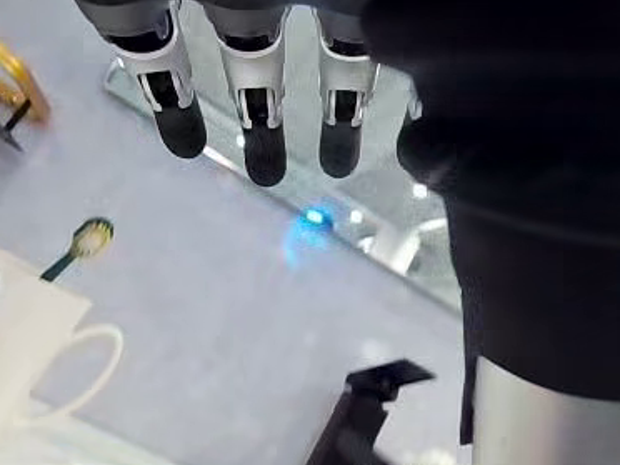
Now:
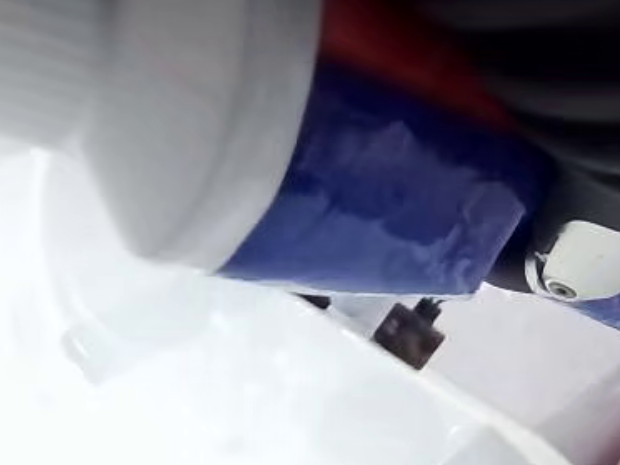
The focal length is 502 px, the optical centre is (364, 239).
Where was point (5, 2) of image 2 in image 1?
out of view
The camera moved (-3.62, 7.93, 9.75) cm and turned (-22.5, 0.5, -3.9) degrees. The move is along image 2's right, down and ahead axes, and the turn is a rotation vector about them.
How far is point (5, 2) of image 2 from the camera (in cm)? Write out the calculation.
In image 1: out of view, so can't triangulate
Depth by eye ≈ 5.0 cm
